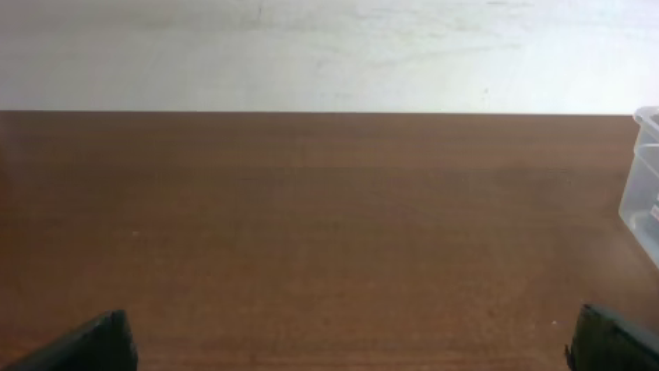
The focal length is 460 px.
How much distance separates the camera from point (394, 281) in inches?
13.72

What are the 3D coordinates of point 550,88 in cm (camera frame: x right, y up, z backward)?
(29.6, 13.0, -58.3)

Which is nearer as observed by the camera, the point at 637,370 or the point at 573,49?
the point at 637,370

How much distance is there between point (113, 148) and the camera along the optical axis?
0.568 meters

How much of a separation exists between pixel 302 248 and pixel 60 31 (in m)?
0.484

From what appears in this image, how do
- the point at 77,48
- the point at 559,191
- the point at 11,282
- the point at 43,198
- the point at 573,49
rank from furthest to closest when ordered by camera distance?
1. the point at 77,48
2. the point at 573,49
3. the point at 43,198
4. the point at 559,191
5. the point at 11,282

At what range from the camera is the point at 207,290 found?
0.350m

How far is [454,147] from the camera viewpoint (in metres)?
0.530

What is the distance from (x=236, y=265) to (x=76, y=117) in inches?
16.98

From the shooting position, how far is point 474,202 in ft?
1.416

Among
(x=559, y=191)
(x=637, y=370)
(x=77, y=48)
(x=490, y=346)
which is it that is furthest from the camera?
(x=77, y=48)

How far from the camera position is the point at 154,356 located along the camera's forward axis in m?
0.302

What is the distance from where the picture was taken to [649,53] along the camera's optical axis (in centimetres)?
54.3

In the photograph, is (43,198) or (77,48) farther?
(77,48)

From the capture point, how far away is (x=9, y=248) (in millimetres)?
407

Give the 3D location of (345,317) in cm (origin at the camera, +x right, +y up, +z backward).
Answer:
(1.2, -9.2, -32.0)

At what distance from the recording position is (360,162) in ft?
1.673

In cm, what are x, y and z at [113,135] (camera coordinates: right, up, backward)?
(-27.5, 6.4, -59.6)

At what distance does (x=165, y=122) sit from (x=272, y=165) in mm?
208

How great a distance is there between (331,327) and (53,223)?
292mm

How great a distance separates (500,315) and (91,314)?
290mm

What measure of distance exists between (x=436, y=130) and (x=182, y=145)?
317mm

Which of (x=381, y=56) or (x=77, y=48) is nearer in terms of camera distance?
(x=381, y=56)
